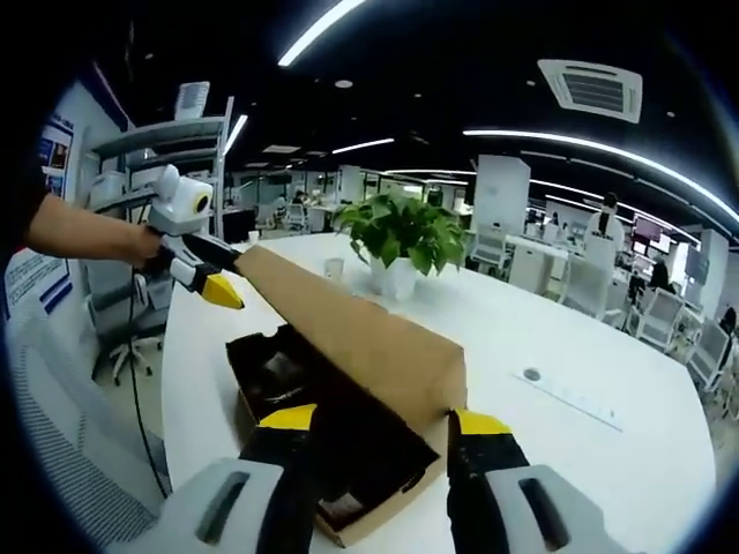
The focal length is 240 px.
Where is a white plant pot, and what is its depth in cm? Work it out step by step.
Position in the image: (394, 282)
Endpoints: (372, 278), (417, 278)
Size in the image = 417 - 372 = 45 px
Actual size: about 13.4 cm
Distance from the camera = focal length * actual size / size in the image = 240 * 13.4 / 45 = 71.5 cm
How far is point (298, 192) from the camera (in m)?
5.724
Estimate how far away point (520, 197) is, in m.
4.599
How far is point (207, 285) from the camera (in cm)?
19.6
